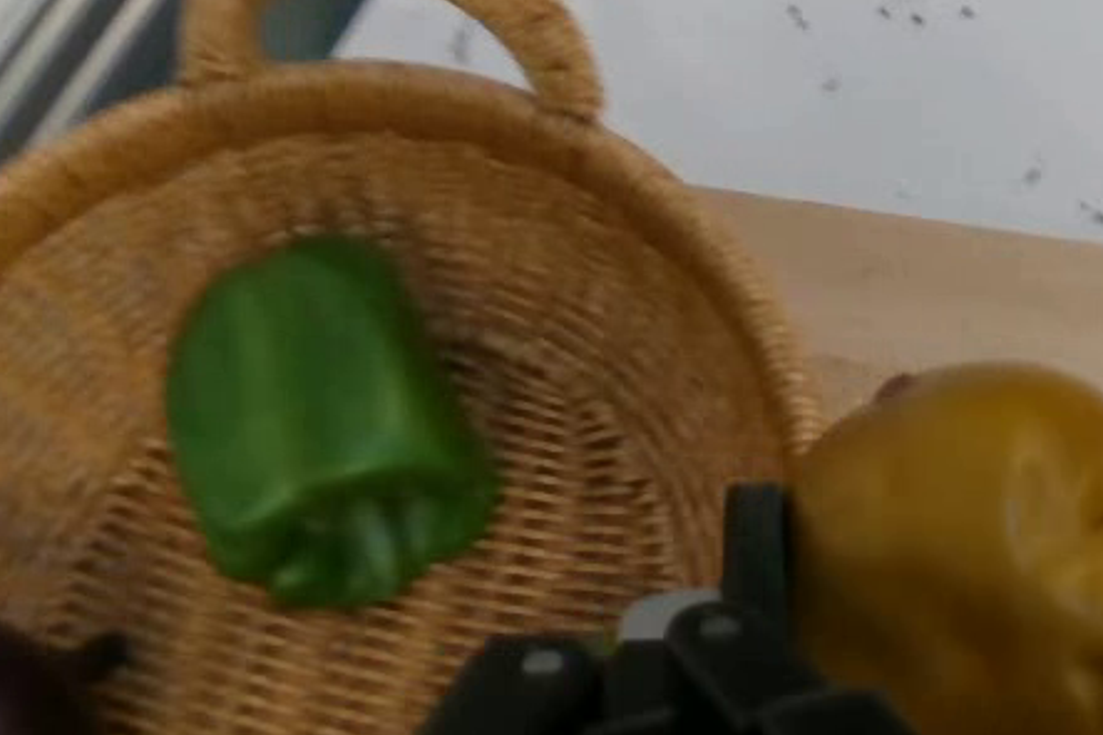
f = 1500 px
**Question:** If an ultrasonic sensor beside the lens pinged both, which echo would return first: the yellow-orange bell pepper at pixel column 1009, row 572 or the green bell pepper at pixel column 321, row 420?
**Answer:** the yellow-orange bell pepper

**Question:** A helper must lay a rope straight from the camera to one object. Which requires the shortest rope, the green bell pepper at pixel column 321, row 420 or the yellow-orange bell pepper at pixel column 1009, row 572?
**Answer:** the yellow-orange bell pepper

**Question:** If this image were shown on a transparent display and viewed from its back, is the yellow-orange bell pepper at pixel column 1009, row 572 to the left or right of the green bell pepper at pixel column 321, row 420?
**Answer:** left

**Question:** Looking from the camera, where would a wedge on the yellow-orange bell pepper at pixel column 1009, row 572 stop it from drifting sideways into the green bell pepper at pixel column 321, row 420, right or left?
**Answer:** left

